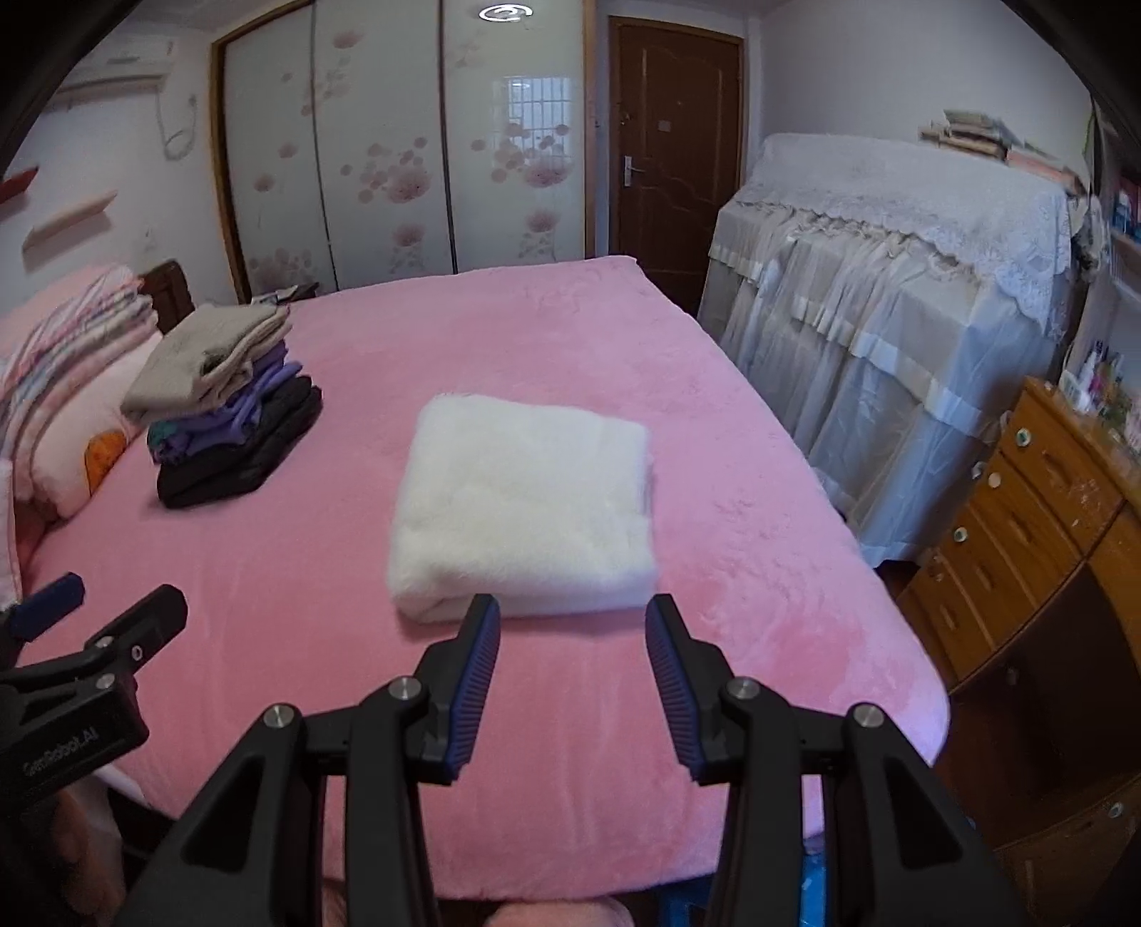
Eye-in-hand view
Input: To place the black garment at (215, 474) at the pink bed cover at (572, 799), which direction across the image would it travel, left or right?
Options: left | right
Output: right
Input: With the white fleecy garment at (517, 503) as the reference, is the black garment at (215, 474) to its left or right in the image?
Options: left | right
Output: left
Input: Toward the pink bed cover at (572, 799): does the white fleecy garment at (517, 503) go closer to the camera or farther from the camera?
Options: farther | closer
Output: closer
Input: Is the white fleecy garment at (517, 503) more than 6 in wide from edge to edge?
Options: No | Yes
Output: Yes
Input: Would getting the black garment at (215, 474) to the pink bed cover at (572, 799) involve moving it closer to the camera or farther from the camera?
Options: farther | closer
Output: closer
